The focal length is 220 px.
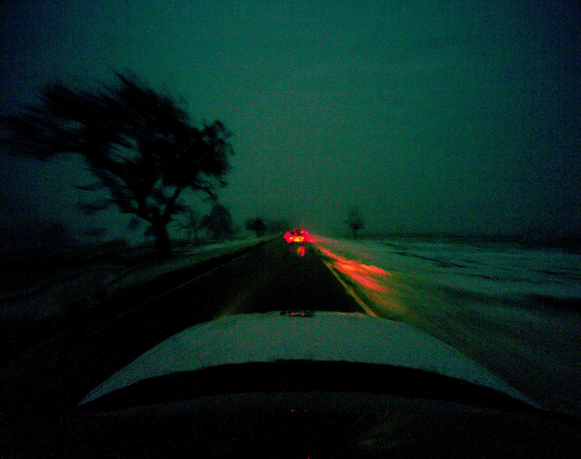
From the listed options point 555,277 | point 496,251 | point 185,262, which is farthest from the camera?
point 496,251

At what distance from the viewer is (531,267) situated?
9.11 m

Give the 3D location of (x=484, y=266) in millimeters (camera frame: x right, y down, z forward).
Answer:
(8258, 1635, 9462)

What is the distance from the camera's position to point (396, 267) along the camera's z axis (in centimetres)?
864

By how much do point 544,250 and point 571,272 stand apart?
13456 millimetres

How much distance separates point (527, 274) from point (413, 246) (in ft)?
47.7

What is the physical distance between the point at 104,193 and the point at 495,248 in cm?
2813

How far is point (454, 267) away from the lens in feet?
30.9

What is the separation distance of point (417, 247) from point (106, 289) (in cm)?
2187

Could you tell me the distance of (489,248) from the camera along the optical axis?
18.9 metres

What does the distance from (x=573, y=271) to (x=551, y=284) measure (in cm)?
483

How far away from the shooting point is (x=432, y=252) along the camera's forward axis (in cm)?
1712

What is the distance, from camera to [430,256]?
1350 cm

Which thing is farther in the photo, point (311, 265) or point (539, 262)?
point (539, 262)

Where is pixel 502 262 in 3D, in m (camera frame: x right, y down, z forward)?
(10.56, 1.71, 11.06)

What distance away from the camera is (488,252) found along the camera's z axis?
677 inches

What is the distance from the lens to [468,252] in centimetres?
1748

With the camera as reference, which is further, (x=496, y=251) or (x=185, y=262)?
(x=496, y=251)

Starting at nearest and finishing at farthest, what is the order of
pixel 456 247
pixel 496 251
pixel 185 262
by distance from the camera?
pixel 185 262
pixel 496 251
pixel 456 247

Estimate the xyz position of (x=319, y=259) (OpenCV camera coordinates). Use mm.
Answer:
(1239, 1569, 11041)

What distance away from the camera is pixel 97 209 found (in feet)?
38.9

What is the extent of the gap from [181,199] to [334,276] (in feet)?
36.8

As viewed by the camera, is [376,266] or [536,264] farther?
[536,264]
